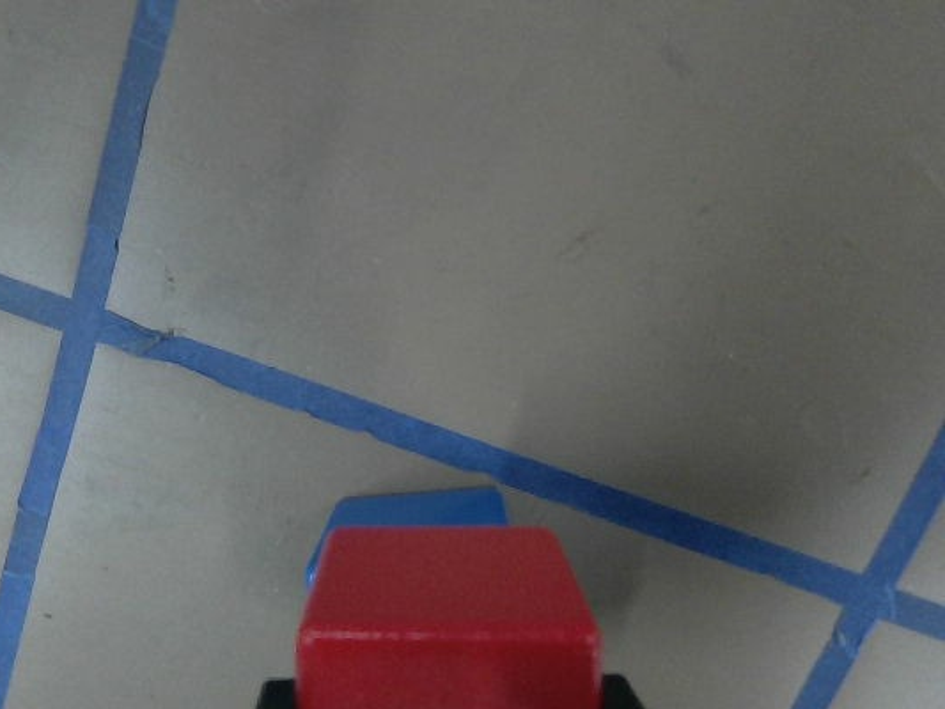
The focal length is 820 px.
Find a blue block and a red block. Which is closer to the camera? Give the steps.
Blue block: pixel (474, 506), depth ≈ 22.6 cm
Red block: pixel (451, 674), depth ≈ 13.9 cm
Compare the depths: 13.9 < 22.6
Closer to the camera: red block
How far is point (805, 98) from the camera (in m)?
0.206
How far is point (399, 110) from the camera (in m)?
0.215
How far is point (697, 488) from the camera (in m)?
0.231
